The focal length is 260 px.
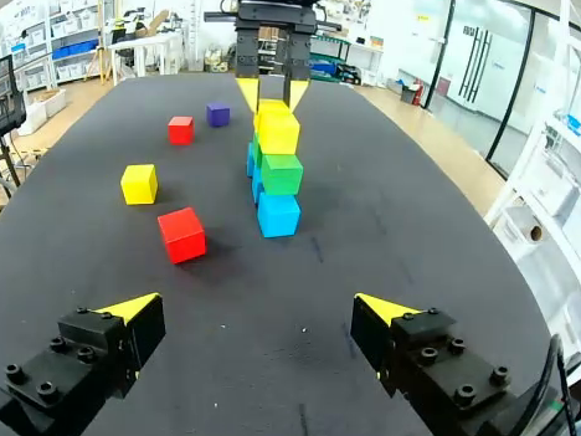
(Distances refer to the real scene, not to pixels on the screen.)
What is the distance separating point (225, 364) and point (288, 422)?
0.189 feet

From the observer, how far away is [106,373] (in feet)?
0.160

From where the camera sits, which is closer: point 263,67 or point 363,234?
point 363,234

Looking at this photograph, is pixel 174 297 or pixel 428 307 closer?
pixel 174 297

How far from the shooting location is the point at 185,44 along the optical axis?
3.033 meters

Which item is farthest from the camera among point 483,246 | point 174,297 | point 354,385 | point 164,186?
point 483,246

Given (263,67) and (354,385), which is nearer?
(354,385)

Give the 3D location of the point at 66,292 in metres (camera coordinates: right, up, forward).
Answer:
(-0.179, -0.065, 0.149)

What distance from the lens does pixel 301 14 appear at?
0.195 meters

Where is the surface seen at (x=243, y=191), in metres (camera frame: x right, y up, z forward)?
(-0.050, 0.028, 0.280)

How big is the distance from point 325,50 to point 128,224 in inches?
178.99

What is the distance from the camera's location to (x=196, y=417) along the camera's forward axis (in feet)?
0.387

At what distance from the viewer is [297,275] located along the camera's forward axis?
0.214 metres

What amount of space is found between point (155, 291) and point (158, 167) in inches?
6.79

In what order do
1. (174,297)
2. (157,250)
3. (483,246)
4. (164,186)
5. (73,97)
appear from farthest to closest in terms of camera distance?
(73,97) > (483,246) > (164,186) > (157,250) > (174,297)

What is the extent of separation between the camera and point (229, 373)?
0.477 ft

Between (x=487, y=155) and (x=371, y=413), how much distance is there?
3736 mm

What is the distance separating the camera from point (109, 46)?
1.415m

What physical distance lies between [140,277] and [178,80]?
57.0 cm

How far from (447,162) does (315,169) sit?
2652 millimetres

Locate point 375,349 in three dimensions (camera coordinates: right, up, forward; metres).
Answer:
(0.031, -0.047, 0.082)

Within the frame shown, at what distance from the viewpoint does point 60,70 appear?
2.503m

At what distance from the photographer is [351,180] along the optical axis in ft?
1.094
